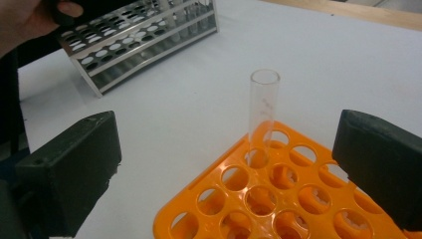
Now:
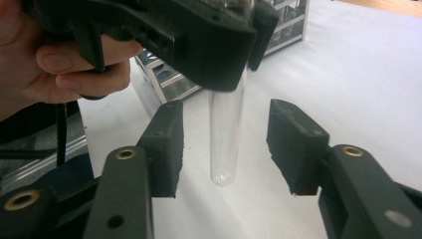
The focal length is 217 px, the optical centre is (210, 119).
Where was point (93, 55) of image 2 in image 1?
moved
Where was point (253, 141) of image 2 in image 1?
[167, 111]
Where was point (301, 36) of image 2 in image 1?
[215, 28]
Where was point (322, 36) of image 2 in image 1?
[234, 27]
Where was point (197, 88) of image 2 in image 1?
[126, 76]
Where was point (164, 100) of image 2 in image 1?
[95, 87]
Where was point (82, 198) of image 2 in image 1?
on the gripper
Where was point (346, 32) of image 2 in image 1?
[253, 23]
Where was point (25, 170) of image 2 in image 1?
out of view
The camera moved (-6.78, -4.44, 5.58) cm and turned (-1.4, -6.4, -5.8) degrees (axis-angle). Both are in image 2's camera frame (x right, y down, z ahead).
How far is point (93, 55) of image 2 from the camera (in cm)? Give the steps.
Match in image 1: it moved, so can't triangulate
Depth ≈ 11.1 cm
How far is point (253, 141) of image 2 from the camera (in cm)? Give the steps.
Match in image 1: (167, 111)
Lens distortion: small
With the camera's turn undone = (167, 111) rotated by (1.4, 6.4, 5.8) degrees = (193, 103)
Shift in x = 193 - 253 = -60 px
Pixels from centre = 193 - 210 = -17 px
Depth = (focal length · move right - pixels from centre · move ahead) / shift = (217 · (-6.78) - (-17) · 5.58) / (-60) = (-1471.26 - (-94.86)) / (-60) = -1376.4 / (-60) = 22.9 cm
